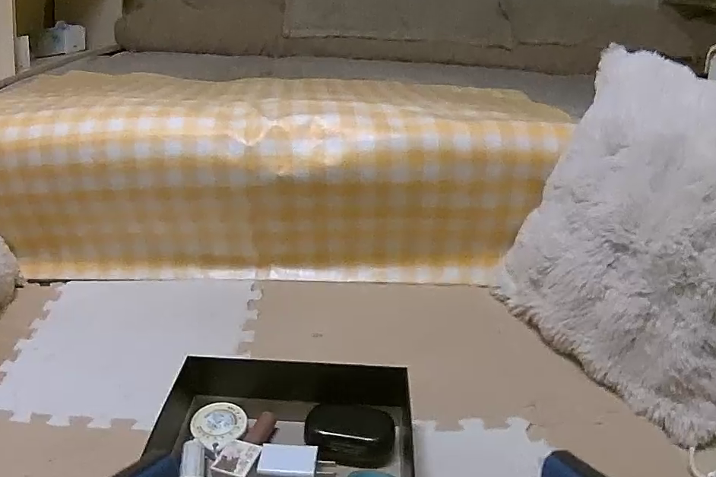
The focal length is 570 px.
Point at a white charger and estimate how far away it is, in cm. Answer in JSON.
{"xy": [287, 460], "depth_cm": 44.9}
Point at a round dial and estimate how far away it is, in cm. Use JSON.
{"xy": [218, 420], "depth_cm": 49.2}
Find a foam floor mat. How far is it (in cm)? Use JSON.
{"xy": [125, 342], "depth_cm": 62.5}
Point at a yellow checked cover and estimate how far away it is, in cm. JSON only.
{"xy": [261, 168], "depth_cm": 65.8}
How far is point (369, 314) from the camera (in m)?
0.71
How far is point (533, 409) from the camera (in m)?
0.56
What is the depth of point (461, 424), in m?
0.53
